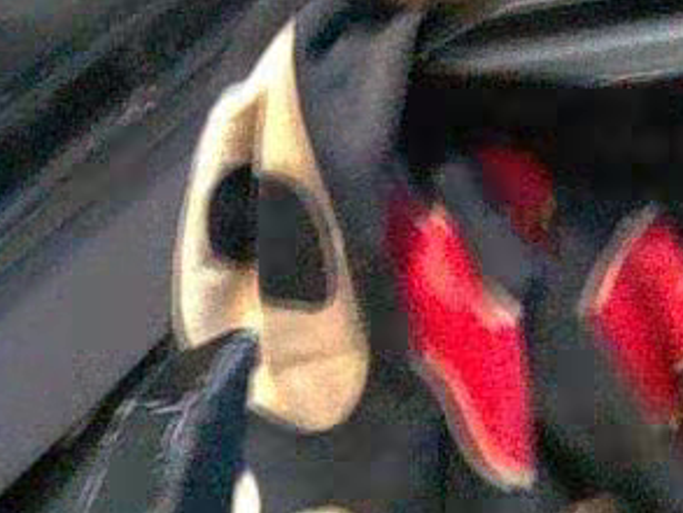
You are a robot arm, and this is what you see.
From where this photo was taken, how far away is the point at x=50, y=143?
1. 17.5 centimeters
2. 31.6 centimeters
2.

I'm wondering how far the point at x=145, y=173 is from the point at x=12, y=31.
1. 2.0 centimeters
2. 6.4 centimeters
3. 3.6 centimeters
2.

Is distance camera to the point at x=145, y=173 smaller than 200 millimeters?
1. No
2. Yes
1.

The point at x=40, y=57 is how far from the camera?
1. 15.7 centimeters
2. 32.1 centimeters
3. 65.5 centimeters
2.

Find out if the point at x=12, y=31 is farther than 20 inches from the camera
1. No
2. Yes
1.

